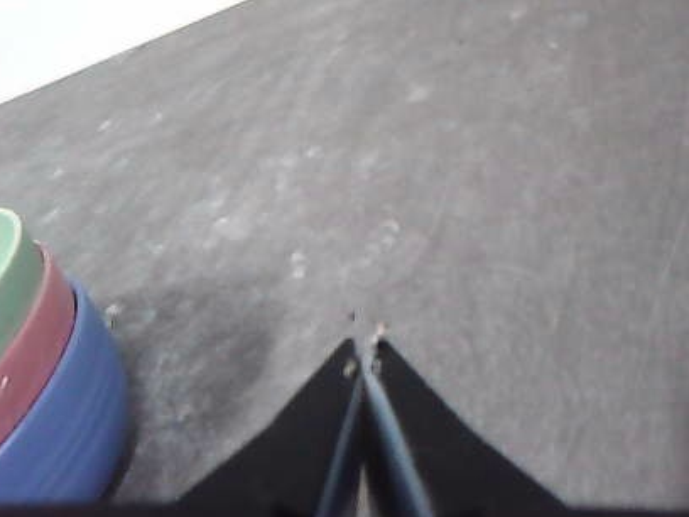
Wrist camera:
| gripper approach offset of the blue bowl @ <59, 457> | 10 cm |
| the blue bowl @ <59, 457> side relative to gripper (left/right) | left |
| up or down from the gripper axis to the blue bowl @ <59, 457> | down |
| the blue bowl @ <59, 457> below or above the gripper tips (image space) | below |
